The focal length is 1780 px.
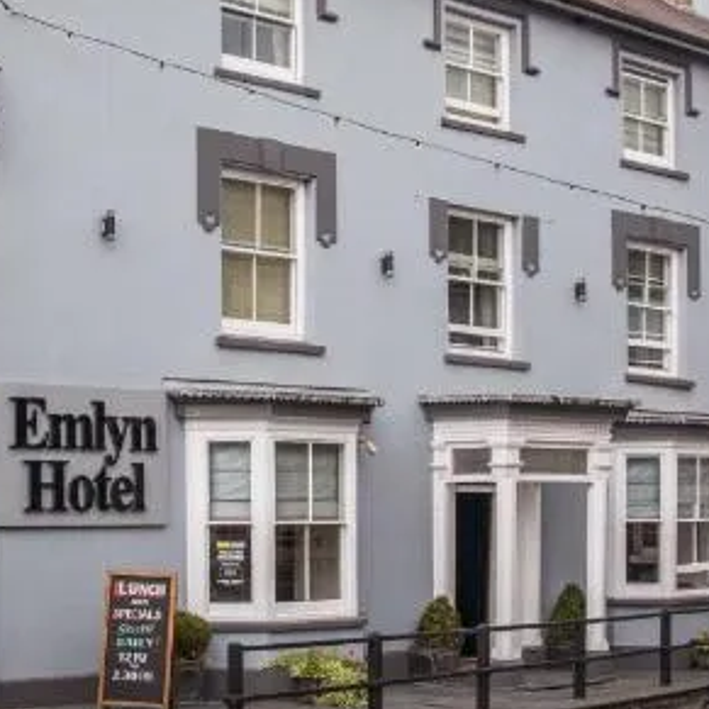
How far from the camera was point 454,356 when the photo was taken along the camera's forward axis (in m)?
22.3

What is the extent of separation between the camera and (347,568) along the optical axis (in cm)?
2034

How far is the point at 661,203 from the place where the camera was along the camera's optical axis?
84.3ft

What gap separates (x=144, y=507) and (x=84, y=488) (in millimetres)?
812

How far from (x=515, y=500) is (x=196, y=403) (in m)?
4.75

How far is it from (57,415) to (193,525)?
6.97ft

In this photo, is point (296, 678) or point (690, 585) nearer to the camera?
point (296, 678)

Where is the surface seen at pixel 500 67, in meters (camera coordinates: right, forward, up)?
(1.93, 23.40, 3.79)

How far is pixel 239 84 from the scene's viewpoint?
1982 centimetres

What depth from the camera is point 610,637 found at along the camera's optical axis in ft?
77.9

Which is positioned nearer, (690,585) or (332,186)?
(332,186)

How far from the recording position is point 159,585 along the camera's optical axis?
56.2ft

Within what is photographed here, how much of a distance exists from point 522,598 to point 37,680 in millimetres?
7041

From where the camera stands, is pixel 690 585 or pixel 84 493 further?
pixel 690 585

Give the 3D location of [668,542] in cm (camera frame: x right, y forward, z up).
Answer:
(429, 2455, -256)

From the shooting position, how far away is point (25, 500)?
17.6m

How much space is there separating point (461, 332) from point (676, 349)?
4.70 meters

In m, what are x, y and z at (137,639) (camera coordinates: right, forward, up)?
(-2.10, 17.24, -2.75)

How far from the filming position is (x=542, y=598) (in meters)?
23.6

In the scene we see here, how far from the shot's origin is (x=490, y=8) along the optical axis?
23.1 m

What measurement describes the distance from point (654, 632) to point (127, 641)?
31.8 ft
